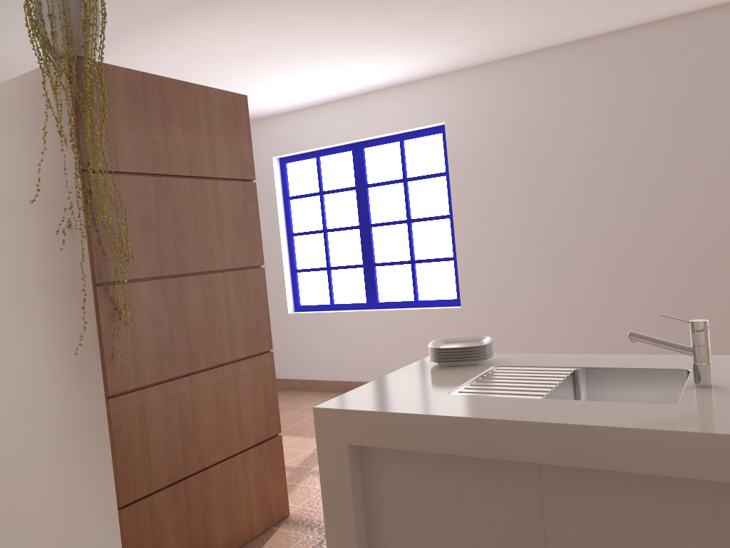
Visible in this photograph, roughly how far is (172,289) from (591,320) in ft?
9.89

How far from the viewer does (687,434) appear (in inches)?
51.4

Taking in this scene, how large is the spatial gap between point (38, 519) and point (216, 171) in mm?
1588

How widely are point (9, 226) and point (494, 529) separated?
2.10 metres

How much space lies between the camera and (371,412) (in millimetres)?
1712

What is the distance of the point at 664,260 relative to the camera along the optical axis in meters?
4.12

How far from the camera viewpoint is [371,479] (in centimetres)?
179

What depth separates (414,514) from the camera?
67.8 inches

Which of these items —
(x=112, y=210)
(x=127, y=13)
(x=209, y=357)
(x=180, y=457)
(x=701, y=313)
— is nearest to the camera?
(x=112, y=210)

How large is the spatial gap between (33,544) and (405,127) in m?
3.73

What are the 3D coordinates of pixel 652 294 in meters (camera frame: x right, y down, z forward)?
(1.90, 0.13, 4.18)

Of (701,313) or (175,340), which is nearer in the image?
(175,340)

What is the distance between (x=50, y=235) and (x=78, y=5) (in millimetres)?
814

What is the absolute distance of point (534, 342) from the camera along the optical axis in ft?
15.2

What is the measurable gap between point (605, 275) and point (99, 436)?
336cm

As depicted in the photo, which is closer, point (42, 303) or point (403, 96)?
point (42, 303)

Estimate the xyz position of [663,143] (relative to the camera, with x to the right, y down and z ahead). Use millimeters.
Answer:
(1919, -841, 4066)

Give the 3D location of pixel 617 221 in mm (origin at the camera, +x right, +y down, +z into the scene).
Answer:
(1696, -353, 4255)

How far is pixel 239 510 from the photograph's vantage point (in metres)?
2.74

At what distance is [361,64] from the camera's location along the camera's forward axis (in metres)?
4.35

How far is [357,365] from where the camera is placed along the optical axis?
546 cm

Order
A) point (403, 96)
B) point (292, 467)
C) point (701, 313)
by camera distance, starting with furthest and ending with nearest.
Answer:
point (403, 96)
point (701, 313)
point (292, 467)

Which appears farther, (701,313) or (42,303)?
(701,313)
